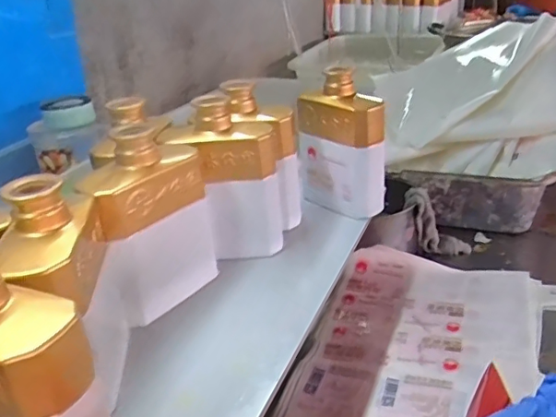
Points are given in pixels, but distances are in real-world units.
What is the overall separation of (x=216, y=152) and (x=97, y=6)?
46.4 centimetres

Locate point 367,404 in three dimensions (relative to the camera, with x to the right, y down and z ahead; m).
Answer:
(0.089, 0.194, 0.531)

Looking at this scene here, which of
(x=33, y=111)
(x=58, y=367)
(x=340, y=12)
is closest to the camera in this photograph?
(x=58, y=367)

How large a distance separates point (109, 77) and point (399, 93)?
530 millimetres

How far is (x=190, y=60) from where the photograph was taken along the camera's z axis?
3.516ft

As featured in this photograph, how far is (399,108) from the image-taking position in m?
1.051

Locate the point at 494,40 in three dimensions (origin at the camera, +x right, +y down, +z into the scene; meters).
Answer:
(0.392, -0.305, 0.958)

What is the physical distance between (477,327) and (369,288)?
0.143 m

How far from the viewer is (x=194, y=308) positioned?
55.0 centimetres

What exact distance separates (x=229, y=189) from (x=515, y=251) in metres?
0.453

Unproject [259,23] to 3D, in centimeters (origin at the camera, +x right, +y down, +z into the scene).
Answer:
(-4.2, -42.9, 126.3)

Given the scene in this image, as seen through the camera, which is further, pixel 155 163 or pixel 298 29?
pixel 298 29

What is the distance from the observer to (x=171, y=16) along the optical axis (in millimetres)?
1010

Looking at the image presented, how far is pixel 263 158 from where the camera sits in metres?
0.527

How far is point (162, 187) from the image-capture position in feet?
1.535

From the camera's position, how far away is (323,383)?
1.841 ft

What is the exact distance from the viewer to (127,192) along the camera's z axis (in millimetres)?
442

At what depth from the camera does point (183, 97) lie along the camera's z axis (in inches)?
39.75

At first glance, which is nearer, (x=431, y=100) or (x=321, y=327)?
(x=321, y=327)

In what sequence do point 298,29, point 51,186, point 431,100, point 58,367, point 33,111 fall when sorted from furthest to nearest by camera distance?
point 298,29
point 431,100
point 33,111
point 51,186
point 58,367

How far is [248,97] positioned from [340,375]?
31.0cm

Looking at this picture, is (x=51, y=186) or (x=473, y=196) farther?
(x=473, y=196)

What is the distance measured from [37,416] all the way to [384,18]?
1.667 m
